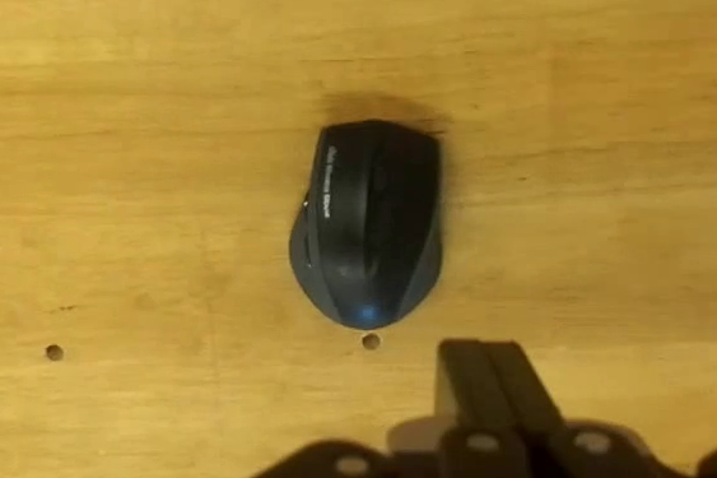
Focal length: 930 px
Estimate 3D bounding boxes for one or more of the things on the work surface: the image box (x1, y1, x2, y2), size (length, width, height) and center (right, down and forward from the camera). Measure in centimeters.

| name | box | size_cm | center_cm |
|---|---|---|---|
| black computer mouse | [289, 120, 442, 330] | [8.4, 6.5, 5.1] | [0.3, -1.1, 41.1] |

